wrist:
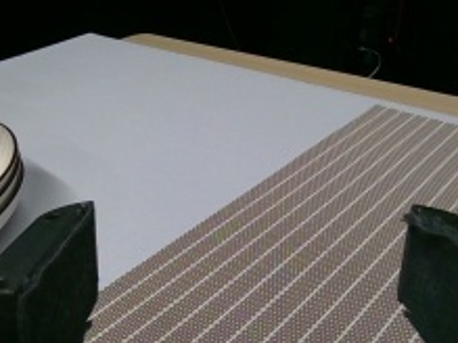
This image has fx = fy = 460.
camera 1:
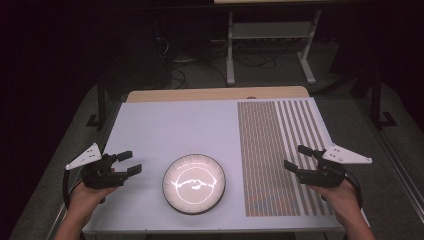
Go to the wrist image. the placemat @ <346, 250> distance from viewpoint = 26.3 centimeters
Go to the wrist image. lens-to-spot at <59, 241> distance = 7.5 centimeters
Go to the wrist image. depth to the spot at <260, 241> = 27.3 centimeters
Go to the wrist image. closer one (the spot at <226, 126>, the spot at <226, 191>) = the spot at <226, 191>
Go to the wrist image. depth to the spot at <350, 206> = 29.8 centimeters
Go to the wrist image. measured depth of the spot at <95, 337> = 21.6 centimeters
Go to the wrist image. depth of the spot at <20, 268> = 6.6 centimeters
